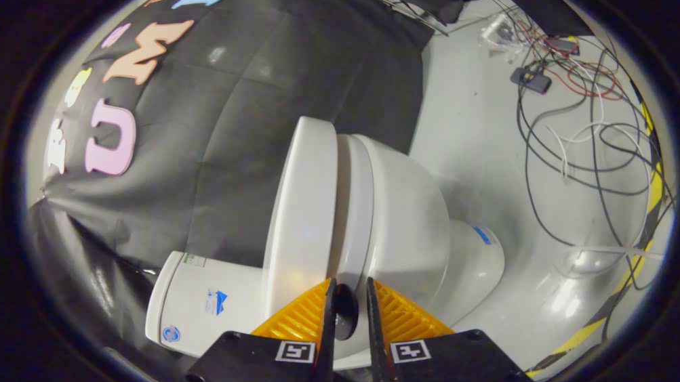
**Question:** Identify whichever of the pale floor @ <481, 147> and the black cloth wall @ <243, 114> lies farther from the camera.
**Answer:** the black cloth wall

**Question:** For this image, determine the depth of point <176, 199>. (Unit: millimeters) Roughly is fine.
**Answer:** 603 mm

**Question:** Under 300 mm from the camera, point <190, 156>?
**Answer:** no

